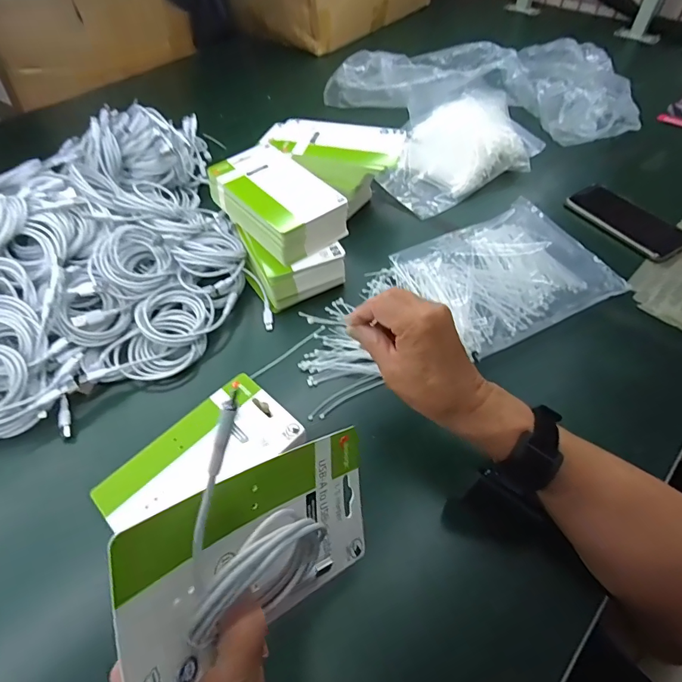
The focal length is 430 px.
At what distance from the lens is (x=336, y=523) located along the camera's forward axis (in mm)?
307

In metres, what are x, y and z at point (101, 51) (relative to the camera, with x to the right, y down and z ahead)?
(-0.507, -0.613, 0.901)

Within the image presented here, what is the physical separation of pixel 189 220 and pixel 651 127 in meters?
0.829

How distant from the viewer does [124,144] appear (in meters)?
0.585

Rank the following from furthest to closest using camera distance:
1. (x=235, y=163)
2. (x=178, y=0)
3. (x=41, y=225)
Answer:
(x=178, y=0), (x=235, y=163), (x=41, y=225)

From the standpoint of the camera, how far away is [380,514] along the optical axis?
434 mm

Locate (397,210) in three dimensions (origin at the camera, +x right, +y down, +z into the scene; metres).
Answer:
(0.089, -0.205, 0.671)

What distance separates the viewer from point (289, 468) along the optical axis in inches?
11.17

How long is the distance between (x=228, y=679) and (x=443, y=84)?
0.904 metres

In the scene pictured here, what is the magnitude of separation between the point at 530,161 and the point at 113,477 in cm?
76.0

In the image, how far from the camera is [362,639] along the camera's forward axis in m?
0.389

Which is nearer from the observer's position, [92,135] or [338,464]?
[338,464]

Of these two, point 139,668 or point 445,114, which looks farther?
point 445,114

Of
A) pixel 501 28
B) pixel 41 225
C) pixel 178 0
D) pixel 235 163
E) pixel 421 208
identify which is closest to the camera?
pixel 41 225

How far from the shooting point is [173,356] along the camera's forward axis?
50.3 cm

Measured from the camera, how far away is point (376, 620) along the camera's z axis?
397 millimetres

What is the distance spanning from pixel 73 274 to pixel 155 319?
10.0 centimetres

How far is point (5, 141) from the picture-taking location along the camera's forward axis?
2.895 feet

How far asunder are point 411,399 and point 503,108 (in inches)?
27.39

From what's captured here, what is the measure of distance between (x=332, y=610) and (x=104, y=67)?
1.116 metres

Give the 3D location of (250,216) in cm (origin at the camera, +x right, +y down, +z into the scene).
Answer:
(-11.2, -15.3, 52.3)

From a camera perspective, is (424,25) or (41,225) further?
(424,25)

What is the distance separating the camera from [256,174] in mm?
554
